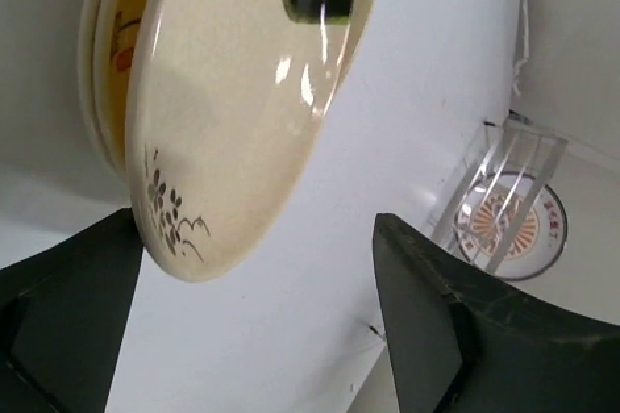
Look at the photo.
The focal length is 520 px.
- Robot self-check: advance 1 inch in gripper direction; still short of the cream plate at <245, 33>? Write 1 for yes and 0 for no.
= 1
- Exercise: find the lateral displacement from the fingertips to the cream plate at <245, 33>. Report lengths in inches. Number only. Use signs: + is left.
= 0.2
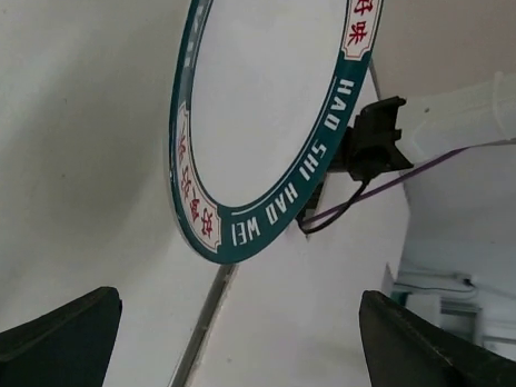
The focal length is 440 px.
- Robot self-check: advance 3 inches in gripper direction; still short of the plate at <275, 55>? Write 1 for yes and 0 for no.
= 1
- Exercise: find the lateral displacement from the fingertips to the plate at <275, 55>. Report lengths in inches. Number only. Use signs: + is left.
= -0.6
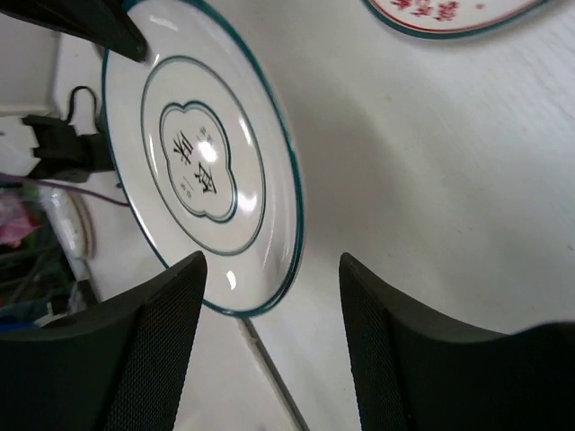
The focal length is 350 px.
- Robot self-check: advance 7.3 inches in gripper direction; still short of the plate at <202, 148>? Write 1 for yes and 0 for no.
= 0
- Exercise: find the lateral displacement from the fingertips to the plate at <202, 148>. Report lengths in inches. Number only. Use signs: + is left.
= 1.7
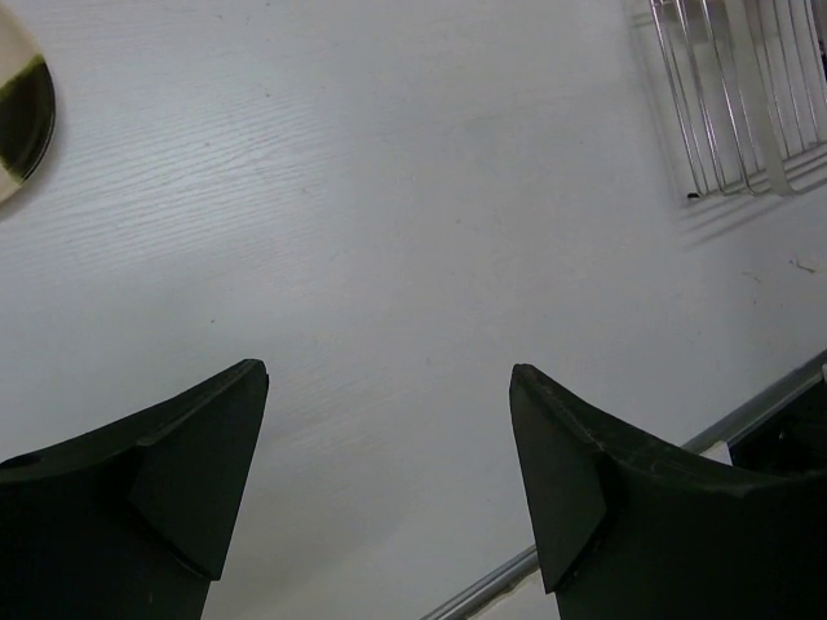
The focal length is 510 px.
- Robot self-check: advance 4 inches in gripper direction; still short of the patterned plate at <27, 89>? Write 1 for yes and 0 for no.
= 1
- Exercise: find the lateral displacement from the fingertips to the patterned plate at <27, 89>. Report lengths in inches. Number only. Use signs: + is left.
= 9.0
